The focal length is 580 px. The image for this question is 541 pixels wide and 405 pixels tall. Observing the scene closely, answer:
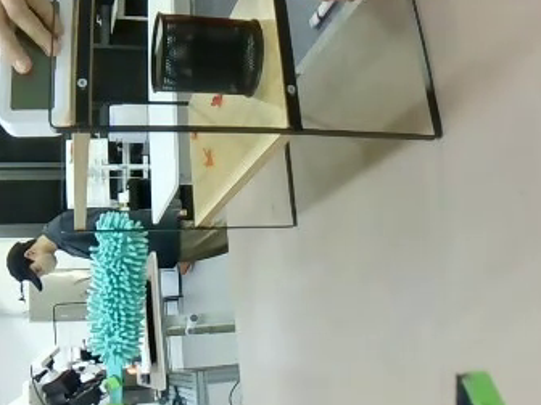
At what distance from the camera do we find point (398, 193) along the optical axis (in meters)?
0.625

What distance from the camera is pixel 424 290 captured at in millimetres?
579

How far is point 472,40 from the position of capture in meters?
0.494

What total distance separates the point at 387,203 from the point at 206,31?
0.277m

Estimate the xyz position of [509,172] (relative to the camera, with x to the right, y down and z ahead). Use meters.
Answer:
(0.200, -0.026, 0.455)

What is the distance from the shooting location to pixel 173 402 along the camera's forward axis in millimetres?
2639

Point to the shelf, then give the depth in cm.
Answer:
(232, 155), 66.1 cm

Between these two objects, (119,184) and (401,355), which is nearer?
(401,355)

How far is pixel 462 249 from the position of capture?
51.7cm

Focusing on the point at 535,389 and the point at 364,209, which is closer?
the point at 535,389

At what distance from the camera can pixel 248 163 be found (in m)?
0.601

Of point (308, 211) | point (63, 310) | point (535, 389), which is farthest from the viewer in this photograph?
point (63, 310)

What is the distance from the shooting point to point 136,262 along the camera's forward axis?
986mm

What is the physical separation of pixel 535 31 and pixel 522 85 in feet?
0.154

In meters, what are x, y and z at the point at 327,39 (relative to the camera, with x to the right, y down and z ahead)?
(0.080, -0.231, 0.791)

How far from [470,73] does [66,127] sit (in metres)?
0.354

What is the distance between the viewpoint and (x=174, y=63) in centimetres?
55.0

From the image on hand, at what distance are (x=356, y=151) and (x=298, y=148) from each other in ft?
0.627
